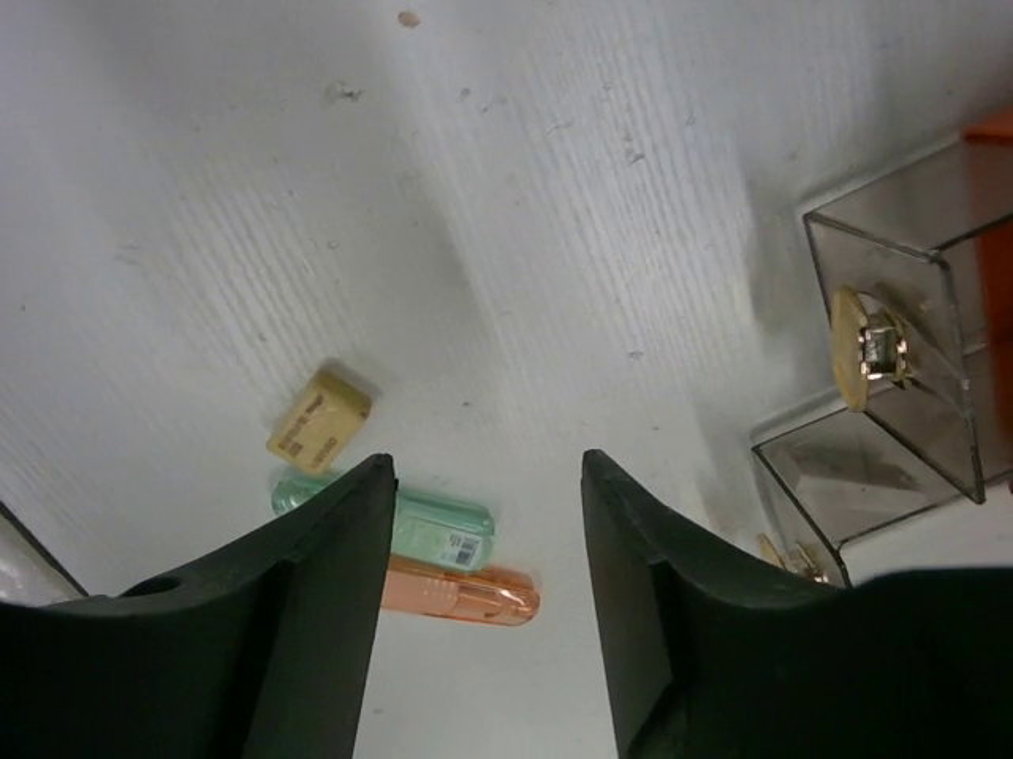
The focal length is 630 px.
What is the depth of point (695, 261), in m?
0.214
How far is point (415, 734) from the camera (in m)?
0.305
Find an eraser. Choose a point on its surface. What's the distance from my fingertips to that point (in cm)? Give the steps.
Where the fingertips would meet: pixel (487, 465), depth ≈ 14.9 cm
Eraser: pixel (318, 418), depth ≈ 21.4 cm
Forward = object depth - fingertip depth = 21.4 - 14.9 = 6.5 cm
Right of the fingertips ≈ -6.0 cm
Down from the fingertips ≈ -0.7 cm
Straight-line distance = √(forward² + right² + down²) = √(6.5² + (-6.0)² + (-0.7)²) = 8.9 cm
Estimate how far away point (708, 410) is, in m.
0.240
